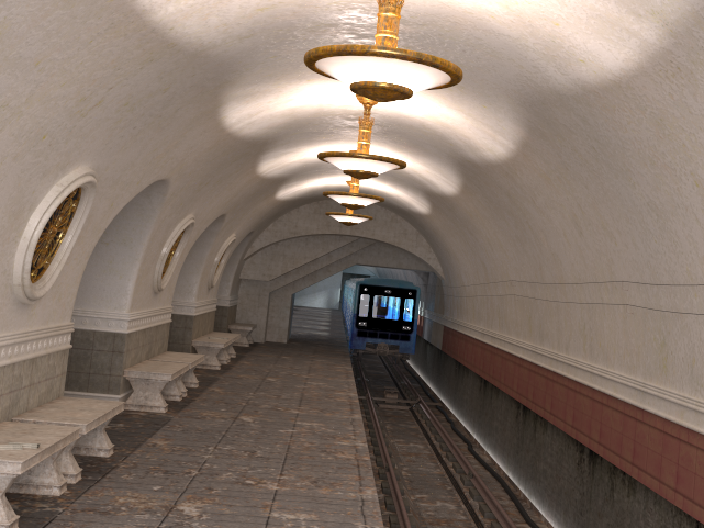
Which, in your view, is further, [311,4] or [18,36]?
[311,4]

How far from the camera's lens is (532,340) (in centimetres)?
1449

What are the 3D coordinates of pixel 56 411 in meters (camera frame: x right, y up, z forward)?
(-2.62, -1.30, 8.99)

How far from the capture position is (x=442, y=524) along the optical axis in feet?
42.3

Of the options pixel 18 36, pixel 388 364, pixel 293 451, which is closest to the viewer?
pixel 18 36

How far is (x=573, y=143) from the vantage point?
8.71m

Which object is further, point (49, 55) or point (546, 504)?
point (546, 504)

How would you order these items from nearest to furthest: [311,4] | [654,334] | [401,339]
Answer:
[311,4] → [654,334] → [401,339]

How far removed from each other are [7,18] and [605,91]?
413 centimetres

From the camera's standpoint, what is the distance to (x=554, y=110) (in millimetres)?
8366

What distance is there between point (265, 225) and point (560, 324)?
12.9 m

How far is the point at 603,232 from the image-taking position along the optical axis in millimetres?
9637

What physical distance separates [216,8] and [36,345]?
12.2ft

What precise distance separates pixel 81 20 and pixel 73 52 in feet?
1.30

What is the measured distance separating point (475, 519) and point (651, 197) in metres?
6.90

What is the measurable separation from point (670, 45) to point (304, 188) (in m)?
15.7

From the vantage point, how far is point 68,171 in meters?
7.99

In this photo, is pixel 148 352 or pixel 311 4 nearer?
pixel 311 4

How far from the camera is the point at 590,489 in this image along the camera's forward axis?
11.1m

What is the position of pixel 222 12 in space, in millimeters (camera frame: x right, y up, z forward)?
(-923, 1798, 6983)

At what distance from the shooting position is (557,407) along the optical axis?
12.6 metres

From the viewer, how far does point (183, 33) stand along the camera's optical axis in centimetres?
710

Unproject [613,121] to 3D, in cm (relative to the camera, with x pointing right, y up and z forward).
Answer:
(204, 112, 745)
